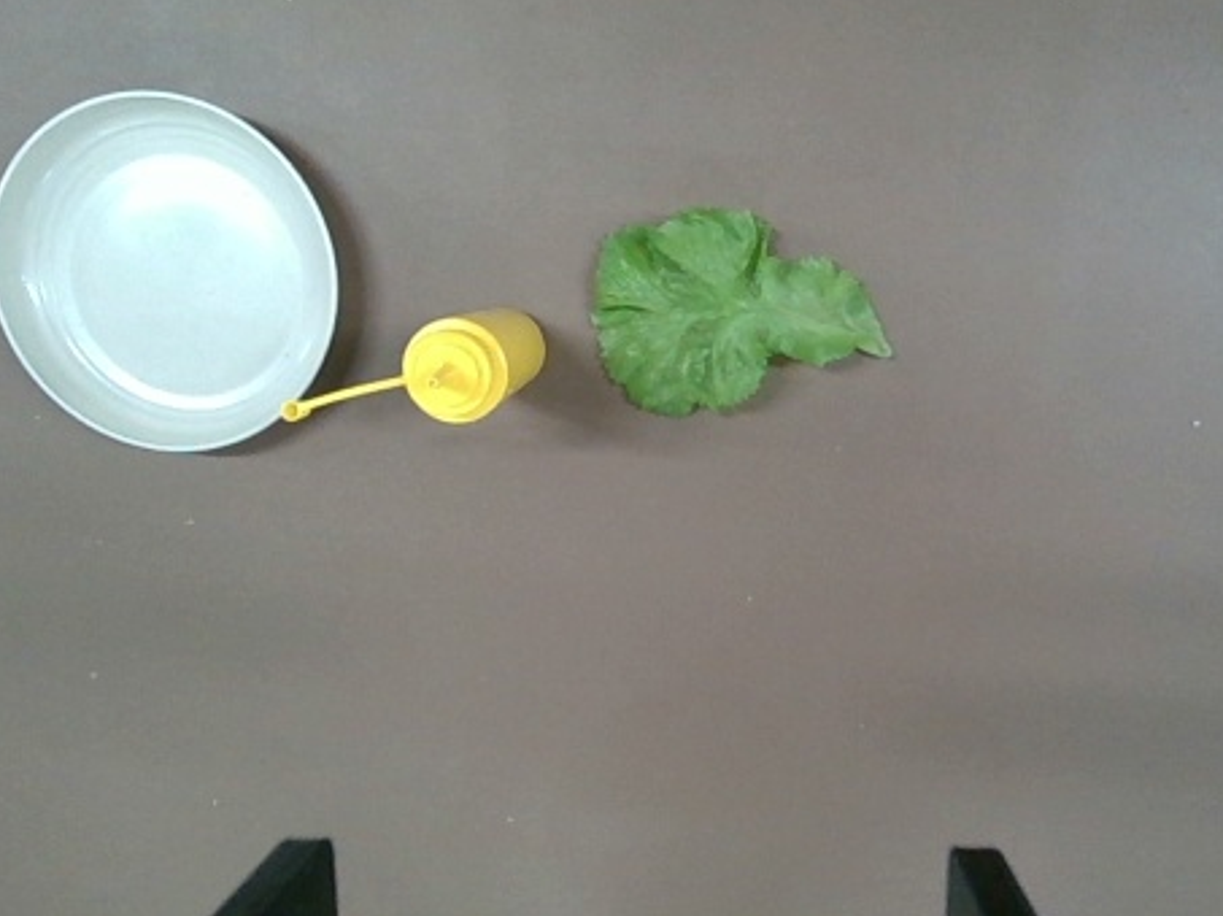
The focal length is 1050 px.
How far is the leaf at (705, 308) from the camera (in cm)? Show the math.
Physical size: about 14.2 cm
Edge pixels: (600, 344), (836, 265)
Apparent size = sqrt((836 - 600)^2 + (344 - 265)^2) = 249 px
Depth = focal length * physical size / apparent size = 1050 * 14.2 / 249 = 59.9 cm
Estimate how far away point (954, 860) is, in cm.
14.4
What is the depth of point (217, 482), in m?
0.633
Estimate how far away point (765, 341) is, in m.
0.589
